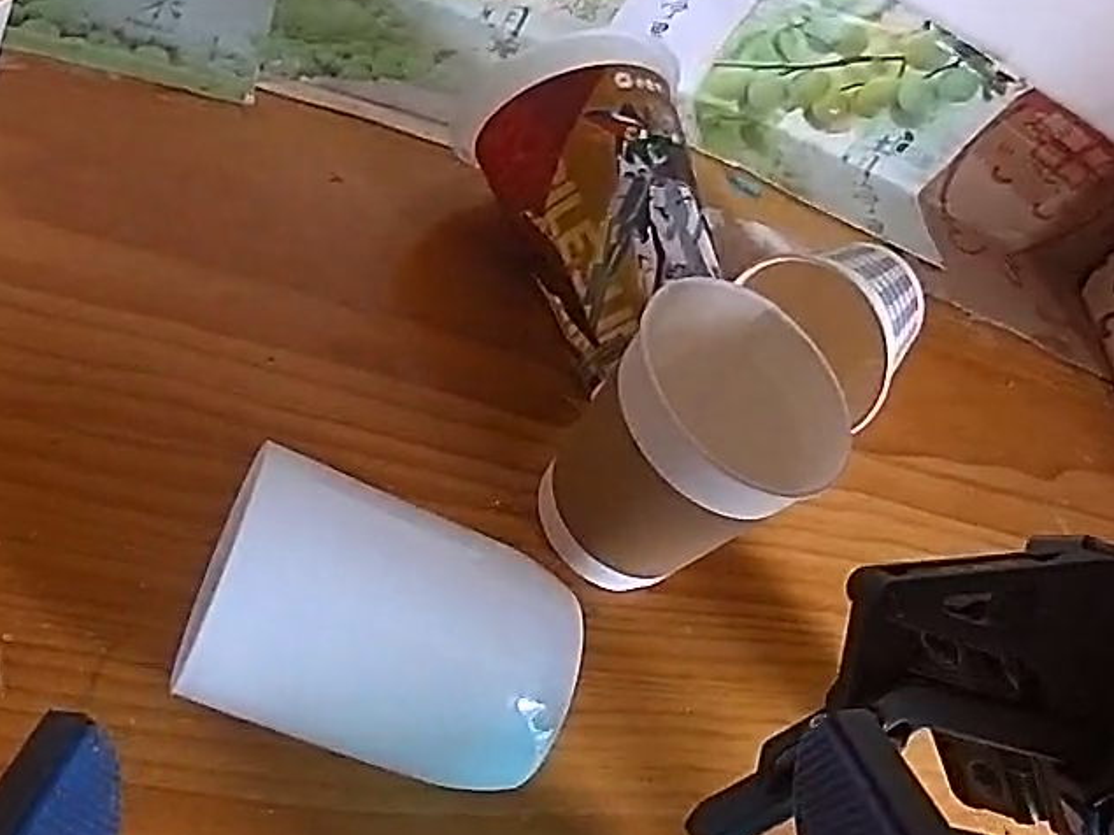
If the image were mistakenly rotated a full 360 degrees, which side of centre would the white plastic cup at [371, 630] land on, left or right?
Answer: Left.
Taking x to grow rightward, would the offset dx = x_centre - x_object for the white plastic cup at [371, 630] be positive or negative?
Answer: Positive.
